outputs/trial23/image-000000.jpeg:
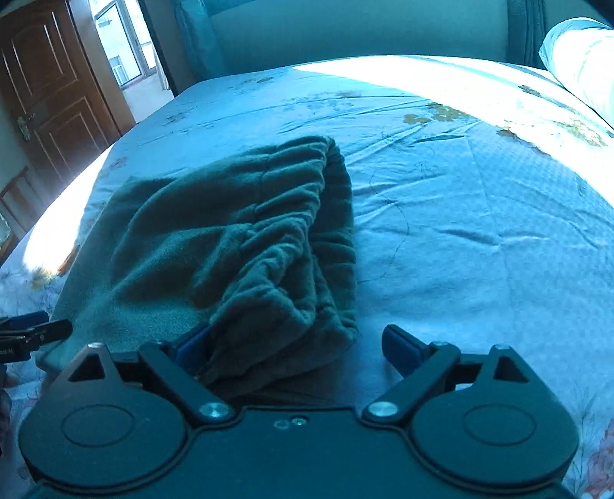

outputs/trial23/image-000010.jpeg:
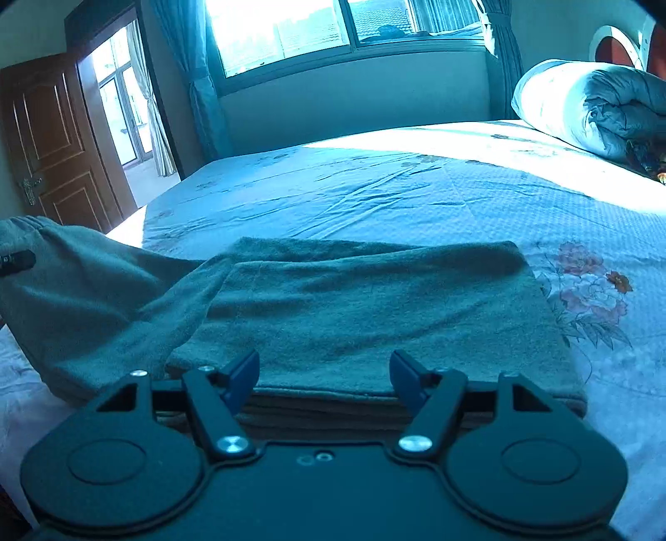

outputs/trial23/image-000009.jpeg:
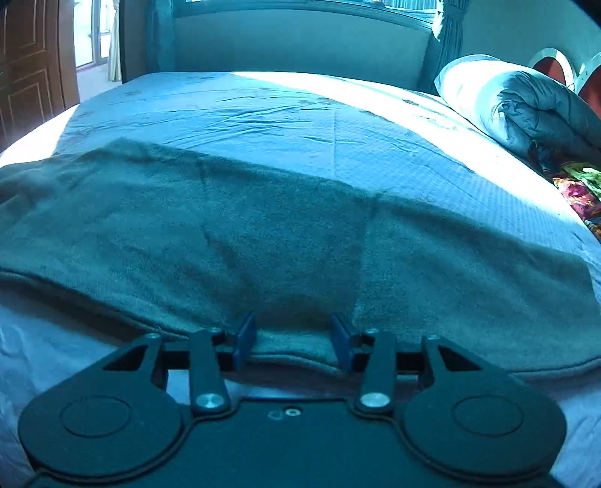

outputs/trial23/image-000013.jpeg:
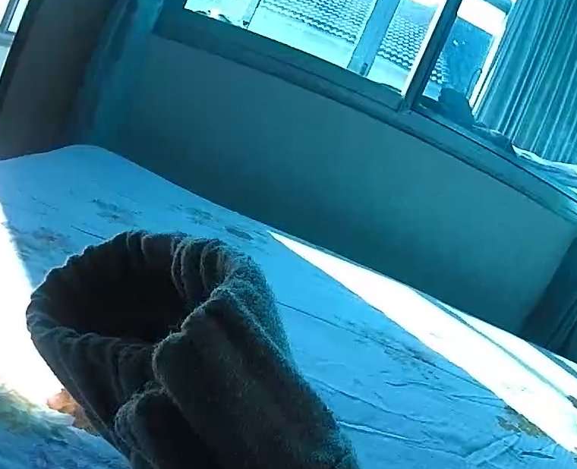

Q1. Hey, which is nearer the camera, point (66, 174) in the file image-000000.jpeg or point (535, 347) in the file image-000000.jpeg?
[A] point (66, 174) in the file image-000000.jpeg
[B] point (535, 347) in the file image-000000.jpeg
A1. [B]

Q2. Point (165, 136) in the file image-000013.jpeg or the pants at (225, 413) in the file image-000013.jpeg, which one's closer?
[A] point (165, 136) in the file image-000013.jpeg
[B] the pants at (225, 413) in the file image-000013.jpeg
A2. [B]

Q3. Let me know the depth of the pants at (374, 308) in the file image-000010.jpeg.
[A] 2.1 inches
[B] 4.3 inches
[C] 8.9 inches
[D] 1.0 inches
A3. [C]

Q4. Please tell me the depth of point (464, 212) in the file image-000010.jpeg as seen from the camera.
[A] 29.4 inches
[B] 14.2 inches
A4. [B]

